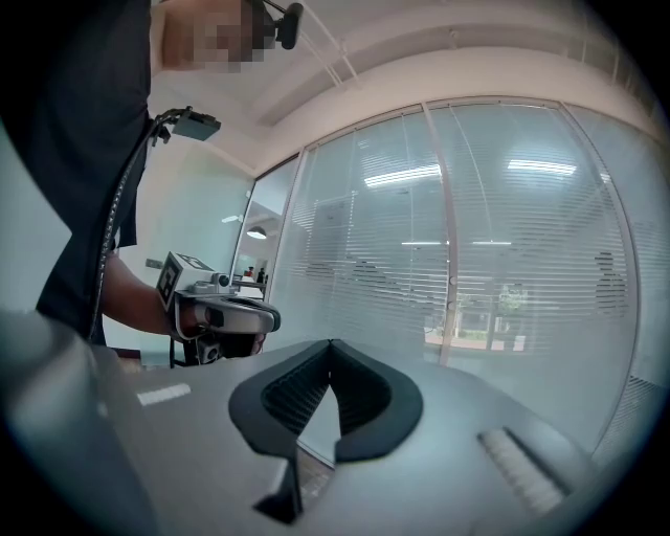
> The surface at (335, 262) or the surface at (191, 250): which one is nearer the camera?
surface at (335, 262)
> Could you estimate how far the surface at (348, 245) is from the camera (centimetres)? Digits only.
83.4
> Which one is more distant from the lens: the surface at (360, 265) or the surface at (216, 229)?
surface at (216, 229)
